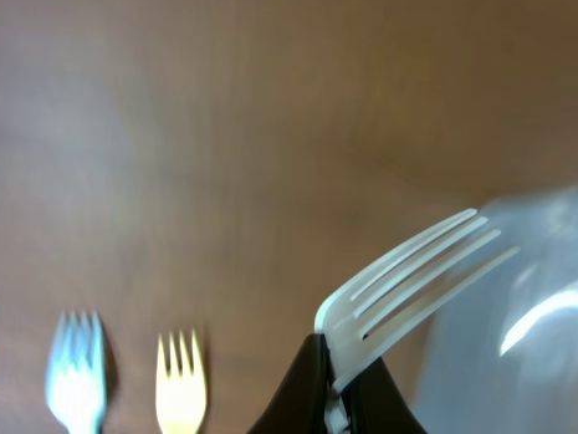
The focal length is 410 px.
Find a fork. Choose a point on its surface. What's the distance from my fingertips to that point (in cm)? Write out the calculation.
Where the fingertips would meet: at (339, 354), depth ~ 9.5 cm
Fork: at (75, 372), depth ~ 21.1 cm
Forward = object depth - fingertip depth = 21.1 - 9.5 = 11.6 cm
Right of the fingertips ~ -14.1 cm
Down from the fingertips ~ 5.1 cm
Total distance = sqrt(forward**2 + right**2 + down**2) = sqrt(11.6**2 + (-14.1)**2 + 5.1**2) = 19.0 cm
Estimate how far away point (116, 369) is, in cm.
21.6
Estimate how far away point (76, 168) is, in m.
0.214
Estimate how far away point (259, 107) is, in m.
0.233
